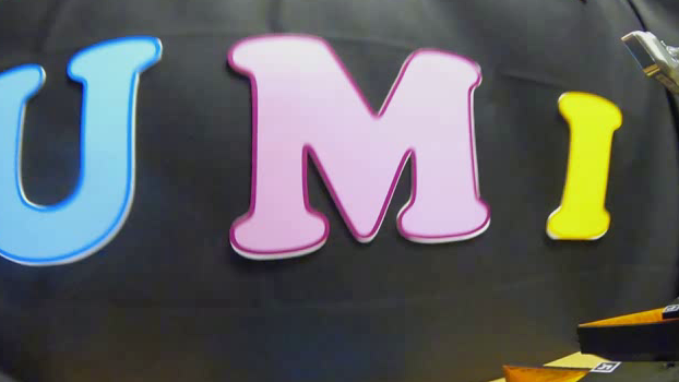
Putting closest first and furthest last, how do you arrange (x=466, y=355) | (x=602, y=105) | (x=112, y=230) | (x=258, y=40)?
(x=112, y=230)
(x=258, y=40)
(x=466, y=355)
(x=602, y=105)

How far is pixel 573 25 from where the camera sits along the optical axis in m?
0.528

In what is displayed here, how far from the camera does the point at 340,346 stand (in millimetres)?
430

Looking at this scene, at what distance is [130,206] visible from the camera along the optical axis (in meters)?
0.368

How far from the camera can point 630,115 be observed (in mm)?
541

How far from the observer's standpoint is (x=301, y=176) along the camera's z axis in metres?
0.412

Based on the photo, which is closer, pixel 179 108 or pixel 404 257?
pixel 179 108

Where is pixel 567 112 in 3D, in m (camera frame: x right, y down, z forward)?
(0.385, -0.172, 0.507)

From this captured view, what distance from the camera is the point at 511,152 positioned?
19.05 inches

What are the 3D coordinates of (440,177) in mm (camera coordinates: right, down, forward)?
(132, -23, 453)

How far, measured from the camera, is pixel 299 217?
1.339 ft

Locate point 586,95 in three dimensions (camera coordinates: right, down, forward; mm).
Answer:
(449, -227, 519)

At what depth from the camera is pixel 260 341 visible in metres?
0.408

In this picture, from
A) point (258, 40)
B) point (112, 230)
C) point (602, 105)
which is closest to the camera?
point (112, 230)

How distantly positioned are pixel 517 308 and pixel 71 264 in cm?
65.4

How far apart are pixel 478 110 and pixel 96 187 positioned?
51.8cm

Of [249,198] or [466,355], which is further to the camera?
[466,355]

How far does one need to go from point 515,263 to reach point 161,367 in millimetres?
552

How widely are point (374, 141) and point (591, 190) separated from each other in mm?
408

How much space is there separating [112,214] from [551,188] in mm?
623

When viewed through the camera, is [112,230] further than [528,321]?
No

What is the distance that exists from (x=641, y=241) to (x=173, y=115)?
872 mm

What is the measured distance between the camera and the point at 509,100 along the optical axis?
487mm
